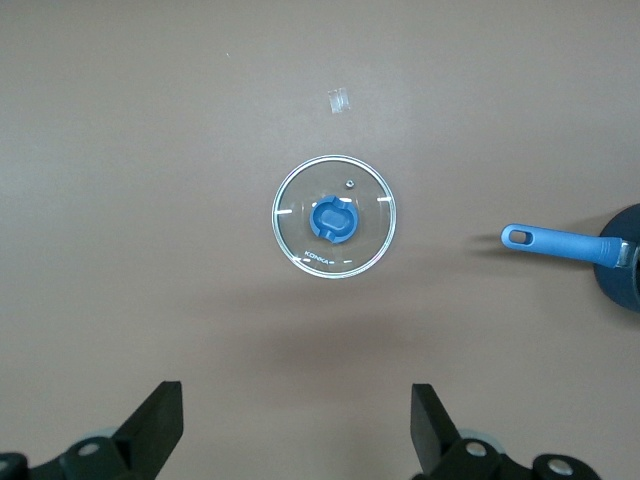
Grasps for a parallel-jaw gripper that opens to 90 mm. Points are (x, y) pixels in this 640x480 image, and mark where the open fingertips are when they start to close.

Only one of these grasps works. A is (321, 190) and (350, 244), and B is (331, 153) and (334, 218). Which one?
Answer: A

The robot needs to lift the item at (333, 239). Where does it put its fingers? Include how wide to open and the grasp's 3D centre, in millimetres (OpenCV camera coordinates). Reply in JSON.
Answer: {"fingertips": [[303, 223], [363, 213]], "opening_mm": 81, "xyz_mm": [14, -34, 518]}

